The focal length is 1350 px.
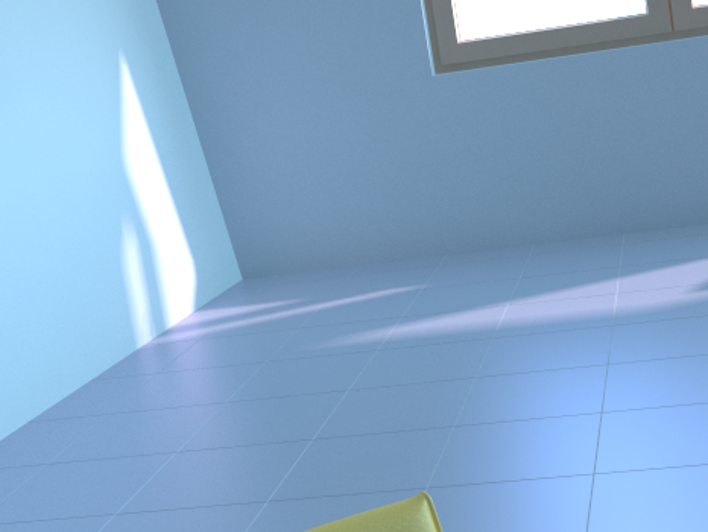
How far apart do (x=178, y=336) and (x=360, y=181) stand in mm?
1080

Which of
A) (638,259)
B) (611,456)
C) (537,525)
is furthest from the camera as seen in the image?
(638,259)

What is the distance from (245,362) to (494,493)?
1.55m

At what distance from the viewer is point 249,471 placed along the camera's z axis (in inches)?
125

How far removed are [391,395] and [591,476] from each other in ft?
2.95

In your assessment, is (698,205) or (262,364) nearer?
(262,364)

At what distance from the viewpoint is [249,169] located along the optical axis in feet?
17.9

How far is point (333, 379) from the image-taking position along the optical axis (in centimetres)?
385

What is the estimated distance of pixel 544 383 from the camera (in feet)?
11.4

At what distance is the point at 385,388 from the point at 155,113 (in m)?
1.91

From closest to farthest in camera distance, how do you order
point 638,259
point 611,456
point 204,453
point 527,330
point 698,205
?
point 611,456 → point 204,453 → point 527,330 → point 638,259 → point 698,205

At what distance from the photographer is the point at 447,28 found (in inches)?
205

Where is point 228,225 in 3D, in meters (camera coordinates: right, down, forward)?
(-0.51, -0.17, 5.54)

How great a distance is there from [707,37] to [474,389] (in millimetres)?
2119

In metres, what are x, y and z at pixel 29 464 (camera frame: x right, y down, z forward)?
(-0.83, 0.50, 3.54)

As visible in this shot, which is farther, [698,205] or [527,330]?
[698,205]

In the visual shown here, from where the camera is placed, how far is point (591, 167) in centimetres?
516

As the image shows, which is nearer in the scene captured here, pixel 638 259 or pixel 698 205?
pixel 638 259

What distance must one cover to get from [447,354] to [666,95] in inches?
67.7

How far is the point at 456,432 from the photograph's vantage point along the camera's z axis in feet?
10.5

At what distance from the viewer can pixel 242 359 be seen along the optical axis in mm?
4249

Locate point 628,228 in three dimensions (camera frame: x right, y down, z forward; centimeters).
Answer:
(106, -14, 518)

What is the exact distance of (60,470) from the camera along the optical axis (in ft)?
11.3
